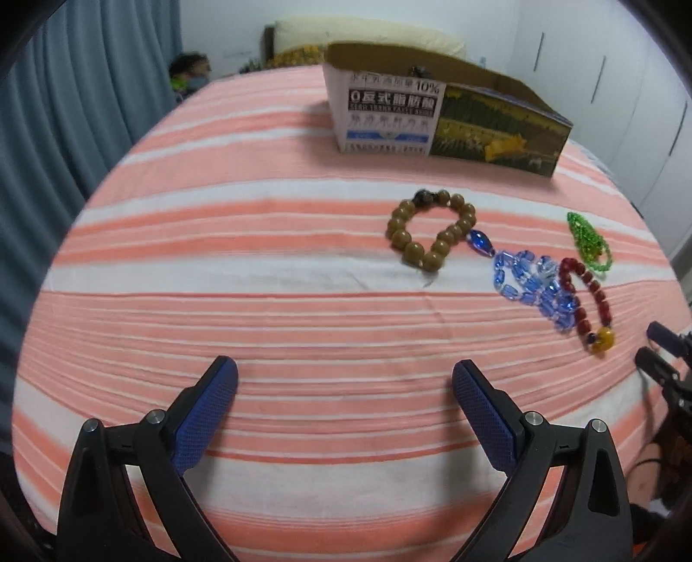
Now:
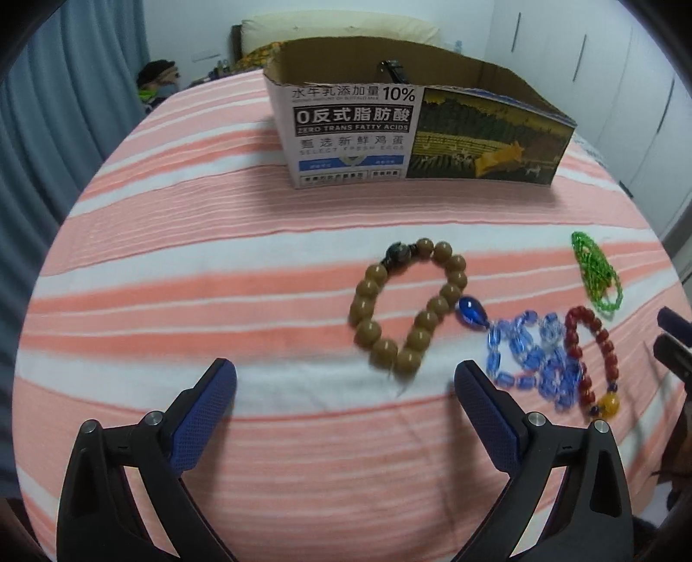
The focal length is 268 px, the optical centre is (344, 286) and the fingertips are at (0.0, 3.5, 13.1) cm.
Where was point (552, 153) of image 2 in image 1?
[551, 148]
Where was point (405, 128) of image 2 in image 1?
[430, 114]
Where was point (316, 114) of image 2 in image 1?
[365, 95]
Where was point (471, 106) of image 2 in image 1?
[481, 101]
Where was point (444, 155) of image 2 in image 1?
[460, 140]
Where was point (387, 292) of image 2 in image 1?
[414, 221]
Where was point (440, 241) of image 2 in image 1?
[455, 193]
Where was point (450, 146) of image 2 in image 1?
[465, 133]
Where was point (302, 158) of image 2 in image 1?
[350, 128]
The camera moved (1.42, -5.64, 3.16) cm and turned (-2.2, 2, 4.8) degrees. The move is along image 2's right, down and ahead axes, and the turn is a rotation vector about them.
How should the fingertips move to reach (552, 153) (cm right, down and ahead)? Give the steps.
Same point in image 1: (551, 148)
Lens distortion: too large to triangulate
Estimated depth ≈ 17.5 cm
Right of the camera ≈ 20.0 cm
Down from the camera ≈ -12.8 cm
From the fingertips = (right, down, depth) - fingertips = (20.0, -12.8, 17.5) - (0.0, 3.5, 13.1) = (20.0, -16.3, 4.4) cm
Between the fingers? no
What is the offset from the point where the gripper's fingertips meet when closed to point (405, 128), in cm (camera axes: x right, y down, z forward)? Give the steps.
Same point in image 1: (430, 114)
Lens distortion: too large to triangulate
Estimated depth ≈ 15.3 cm
Right of the camera ≈ 4.1 cm
Down from the camera ≈ -10.6 cm
From the fingertips = (right, down, depth) - fingertips = (4.1, -10.6, 15.3) - (0.0, 3.5, 13.1) = (4.1, -14.1, 2.2) cm
Between the fingers? no
